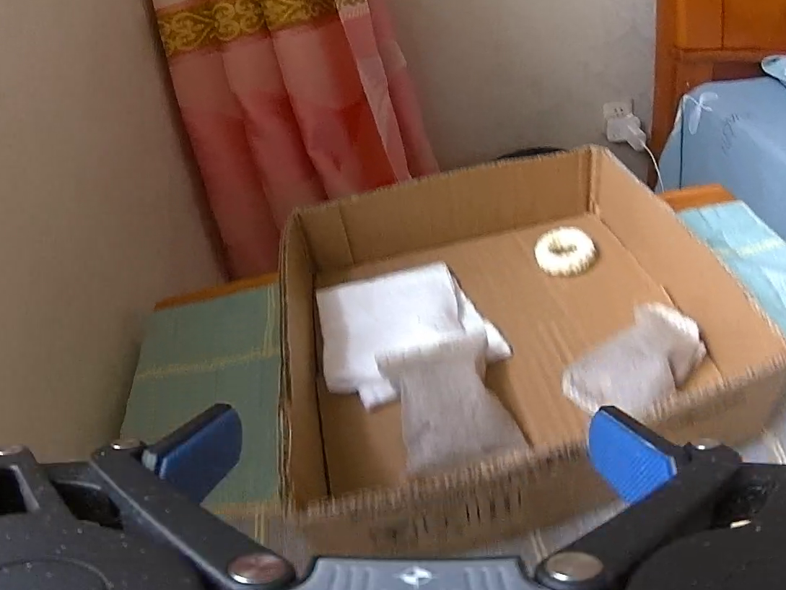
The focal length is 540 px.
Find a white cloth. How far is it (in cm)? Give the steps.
Position in the image: (403, 310)
Opposite edges: (323, 357), (471, 302)
Apparent size = sqrt((471 - 323)^2 + (357 - 302)^2) = 158 px
Actual size ≈ 10.9 cm
Distance = focal length * actual size / apparent size = 540 * 10.9 / 158 = 37.3 cm
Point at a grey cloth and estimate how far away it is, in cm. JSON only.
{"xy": [455, 422], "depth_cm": 27.3}
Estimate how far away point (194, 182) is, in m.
0.692
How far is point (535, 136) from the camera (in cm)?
122.1
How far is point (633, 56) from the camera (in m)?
1.129
